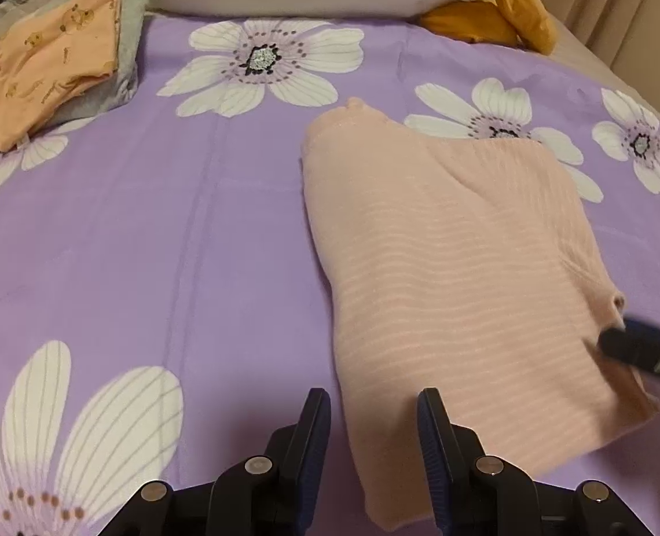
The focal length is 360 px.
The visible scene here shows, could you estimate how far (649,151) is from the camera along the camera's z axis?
40.4cm

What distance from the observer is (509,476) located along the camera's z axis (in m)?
0.063

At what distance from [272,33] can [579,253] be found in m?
0.413

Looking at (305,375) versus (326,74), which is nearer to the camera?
(305,375)

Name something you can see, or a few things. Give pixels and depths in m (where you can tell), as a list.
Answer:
- purple flowered bedspread [146,257]: 0.207 m
- folded orange garment [48,73]
- pink ribbed garment [453,281]: 0.167 m

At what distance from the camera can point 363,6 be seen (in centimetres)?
36.6

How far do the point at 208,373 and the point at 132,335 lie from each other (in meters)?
0.053

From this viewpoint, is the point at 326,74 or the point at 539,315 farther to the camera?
the point at 326,74

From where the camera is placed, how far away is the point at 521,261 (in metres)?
0.179

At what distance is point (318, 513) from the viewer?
12.6cm

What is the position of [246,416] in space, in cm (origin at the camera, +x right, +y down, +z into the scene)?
(-4.0, 6.7, 15.2)

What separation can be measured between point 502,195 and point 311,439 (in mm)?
196

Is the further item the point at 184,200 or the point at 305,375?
the point at 184,200

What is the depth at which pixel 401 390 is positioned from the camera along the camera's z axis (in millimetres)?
130

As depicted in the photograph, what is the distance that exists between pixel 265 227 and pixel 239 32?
32.6cm

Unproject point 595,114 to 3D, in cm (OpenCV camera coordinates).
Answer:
(38.0, -24.6, 38.9)

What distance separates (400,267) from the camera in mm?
158

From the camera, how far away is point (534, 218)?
0.652 feet
